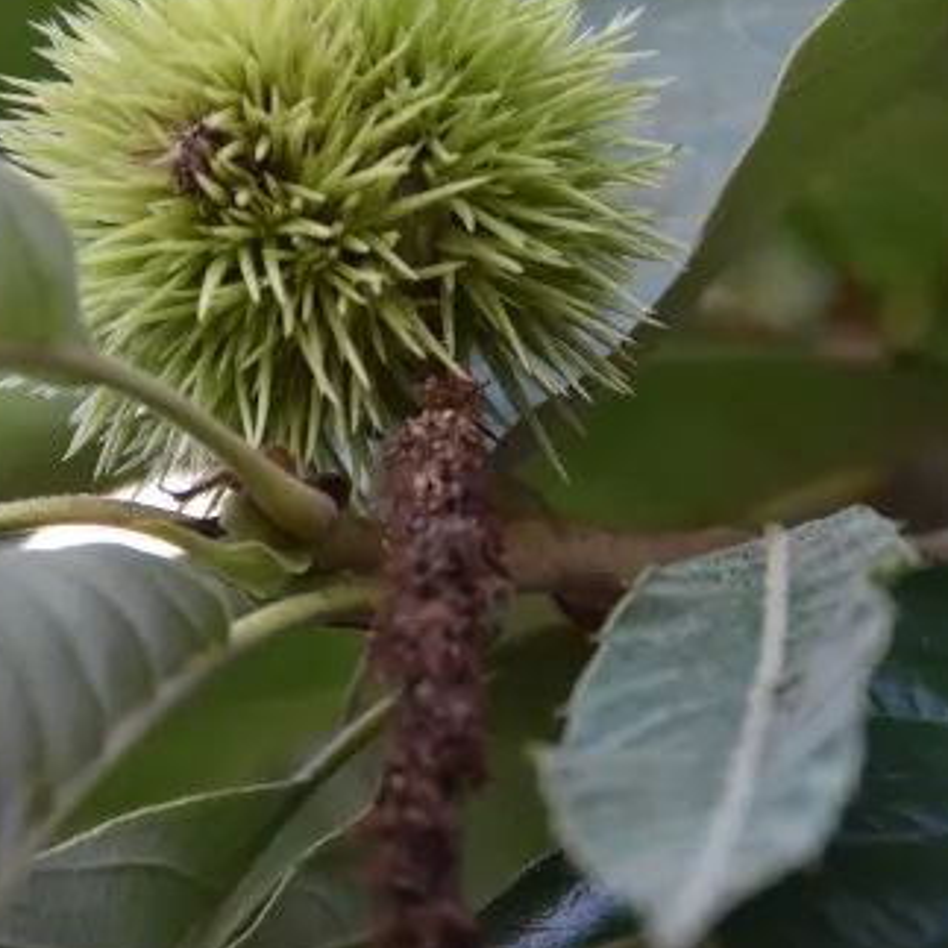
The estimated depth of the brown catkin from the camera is 29.9 centimeters.
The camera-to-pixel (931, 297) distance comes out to 52.1 centimeters.
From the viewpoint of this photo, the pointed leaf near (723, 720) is 29.7 centimeters away.
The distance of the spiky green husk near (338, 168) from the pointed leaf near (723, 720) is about 9.8 centimeters.
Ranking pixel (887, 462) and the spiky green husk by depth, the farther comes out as pixel (887, 462).
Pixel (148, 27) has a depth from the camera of 39.1 centimeters.
